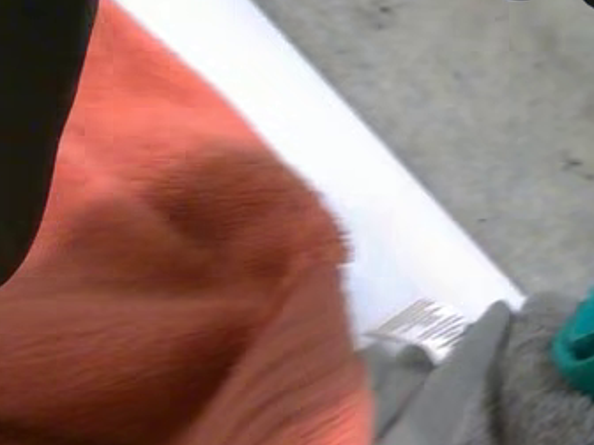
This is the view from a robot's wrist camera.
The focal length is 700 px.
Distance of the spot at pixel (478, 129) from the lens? 22.6 inches, roughly.
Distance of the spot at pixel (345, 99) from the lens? 24.1 inches, roughly.
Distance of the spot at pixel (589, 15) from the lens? 20.4 inches, roughly.
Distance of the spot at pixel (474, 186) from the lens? 23.1 inches, roughly.
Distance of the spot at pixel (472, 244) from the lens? 23.3 inches, roughly.
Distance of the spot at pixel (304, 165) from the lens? 17.4 inches, roughly.
